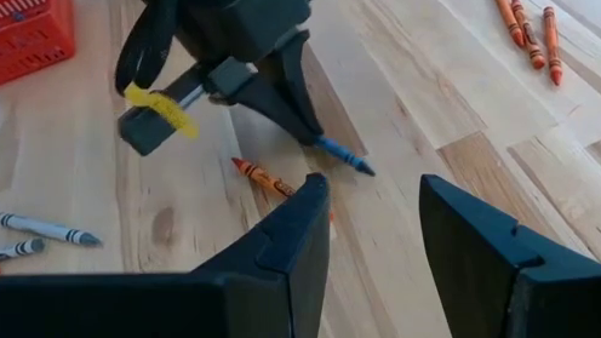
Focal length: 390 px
Along the tool axis, the blue-grey crayon located at (326, 143) sits beyond the tool tip by 17 cm.
For alignment with the blue-grey crayon located at (326, 143), the direction of travel is left.
